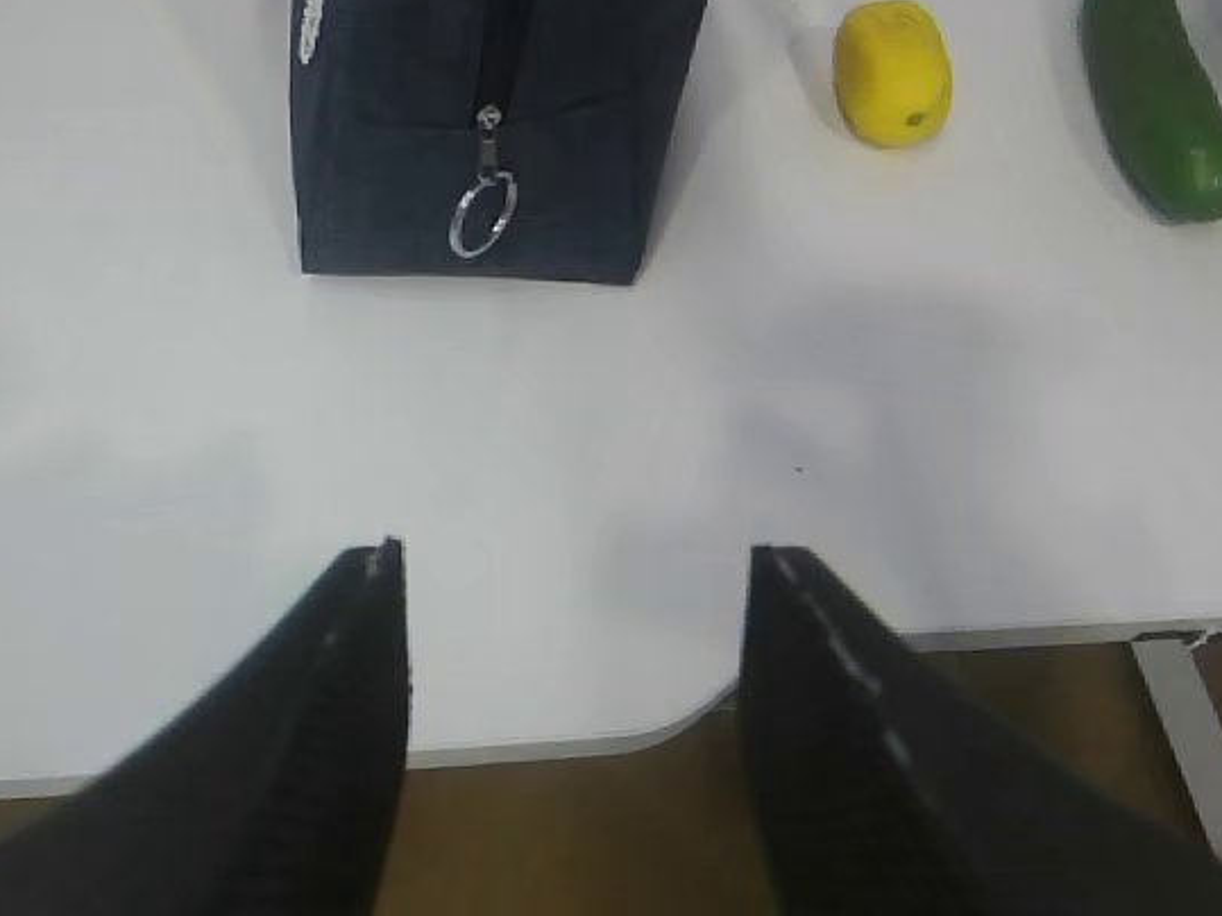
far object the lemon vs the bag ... The lemon.
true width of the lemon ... 4.9 centimetres.
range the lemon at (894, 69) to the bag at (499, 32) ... 21.8 centimetres.
